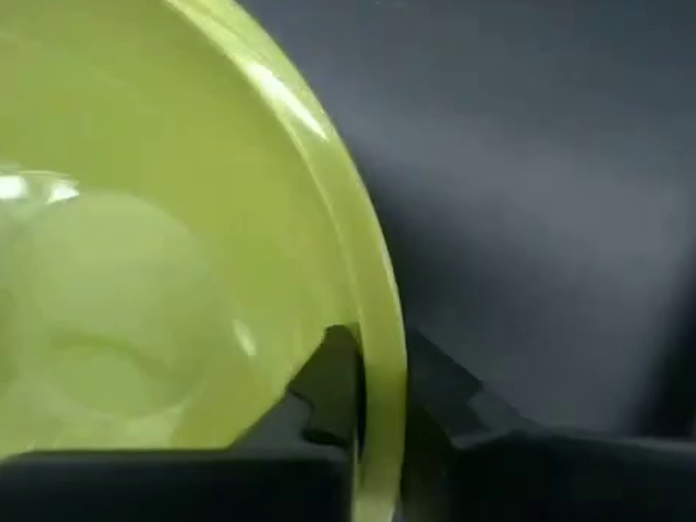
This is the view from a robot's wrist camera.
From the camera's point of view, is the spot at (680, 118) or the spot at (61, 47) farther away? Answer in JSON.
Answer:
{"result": "spot at (680, 118)"}
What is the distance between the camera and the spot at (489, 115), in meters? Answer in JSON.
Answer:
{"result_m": 0.17}
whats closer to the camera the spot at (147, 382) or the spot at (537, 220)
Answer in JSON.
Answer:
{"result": "spot at (147, 382)"}
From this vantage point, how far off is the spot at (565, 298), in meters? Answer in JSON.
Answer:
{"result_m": 0.18}
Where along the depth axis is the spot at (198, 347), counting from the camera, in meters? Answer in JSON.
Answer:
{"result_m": 0.13}
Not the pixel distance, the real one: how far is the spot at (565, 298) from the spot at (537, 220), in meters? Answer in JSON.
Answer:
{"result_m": 0.03}
